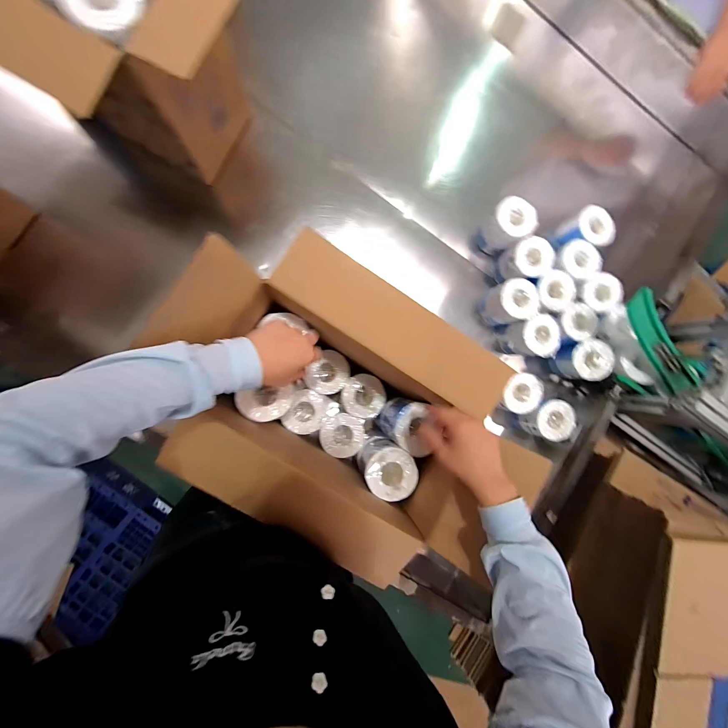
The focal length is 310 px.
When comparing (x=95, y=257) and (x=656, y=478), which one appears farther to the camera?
(x=95, y=257)

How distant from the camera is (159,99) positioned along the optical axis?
497 mm

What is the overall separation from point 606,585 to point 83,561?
1582 millimetres

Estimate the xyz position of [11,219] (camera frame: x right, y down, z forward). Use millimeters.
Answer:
(-753, -308, 652)

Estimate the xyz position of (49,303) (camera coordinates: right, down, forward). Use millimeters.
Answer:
(-797, -154, 775)

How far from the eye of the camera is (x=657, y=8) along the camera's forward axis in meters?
0.738

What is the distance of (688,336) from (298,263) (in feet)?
3.077

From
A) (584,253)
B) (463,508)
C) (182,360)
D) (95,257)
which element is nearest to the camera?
(182,360)

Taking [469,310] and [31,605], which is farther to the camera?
[469,310]

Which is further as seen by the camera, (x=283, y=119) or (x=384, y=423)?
(x=283, y=119)

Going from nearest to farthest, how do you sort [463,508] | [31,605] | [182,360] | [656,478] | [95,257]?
[31,605]
[182,360]
[463,508]
[656,478]
[95,257]

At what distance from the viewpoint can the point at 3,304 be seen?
0.686 metres

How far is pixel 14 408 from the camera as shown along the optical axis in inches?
8.63

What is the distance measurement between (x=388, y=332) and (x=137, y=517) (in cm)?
130.5

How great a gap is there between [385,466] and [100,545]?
1.264 metres

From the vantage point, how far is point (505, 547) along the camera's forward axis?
0.345 m

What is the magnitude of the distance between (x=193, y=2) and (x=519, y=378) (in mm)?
839

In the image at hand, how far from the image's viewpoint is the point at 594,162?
1172mm

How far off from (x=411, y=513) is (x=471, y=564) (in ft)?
0.437

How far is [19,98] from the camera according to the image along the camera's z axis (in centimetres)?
64.2

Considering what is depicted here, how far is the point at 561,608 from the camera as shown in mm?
326

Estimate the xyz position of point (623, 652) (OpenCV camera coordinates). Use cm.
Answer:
(44.8, 49.9, 52.8)

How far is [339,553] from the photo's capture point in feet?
1.483
